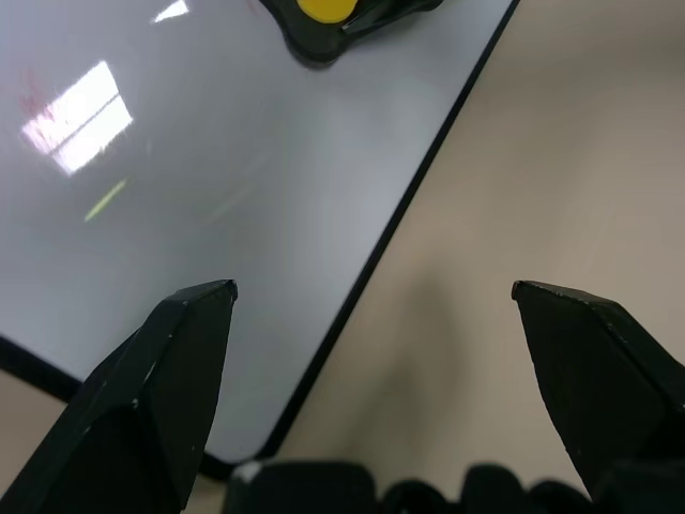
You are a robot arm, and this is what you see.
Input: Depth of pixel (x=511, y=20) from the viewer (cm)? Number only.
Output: 24.2
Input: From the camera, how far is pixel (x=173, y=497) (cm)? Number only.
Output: 6.7
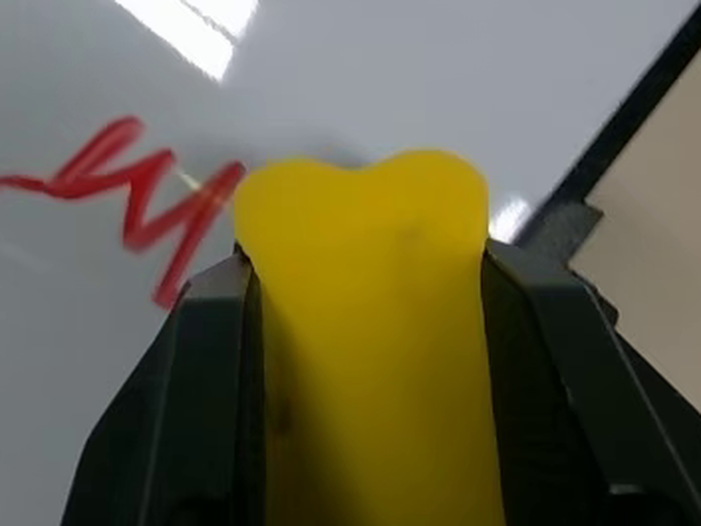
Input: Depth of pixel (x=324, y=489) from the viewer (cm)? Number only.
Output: 8.9
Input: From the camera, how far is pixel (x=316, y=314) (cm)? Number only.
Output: 9.3
